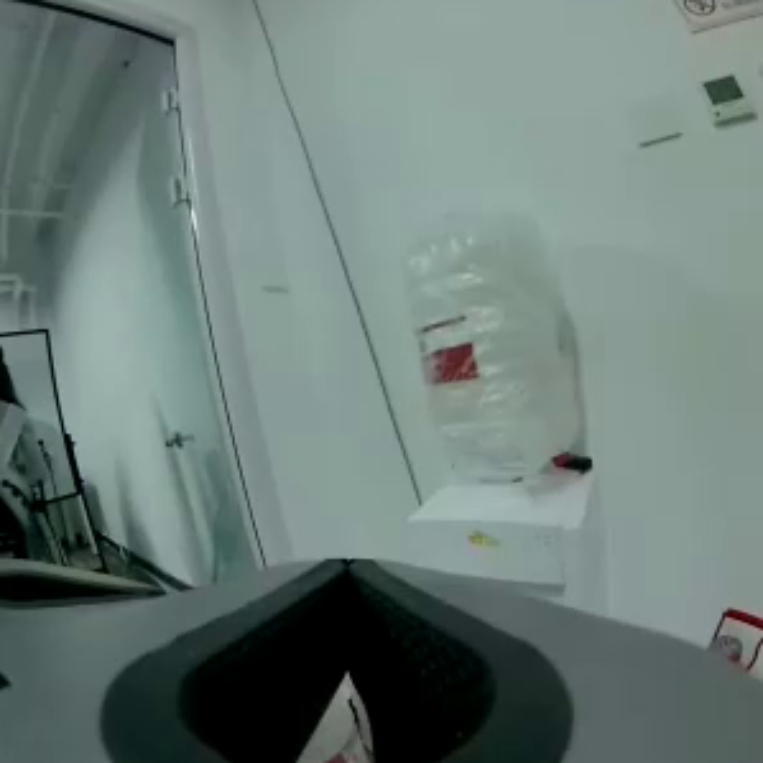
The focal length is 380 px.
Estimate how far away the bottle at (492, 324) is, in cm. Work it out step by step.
True span ≈ 43.7 cm
Opposite edges: (472, 218), (522, 482)
Apparent span = √((522 − 472)² + (482 − 218)²) = 269 px
Distance from the camera = focal length × true span ÷ apparent span = 380 × 43.7 ÷ 269 = 61.7 cm
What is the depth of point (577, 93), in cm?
63.2
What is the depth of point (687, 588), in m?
0.581
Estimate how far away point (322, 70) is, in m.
0.992
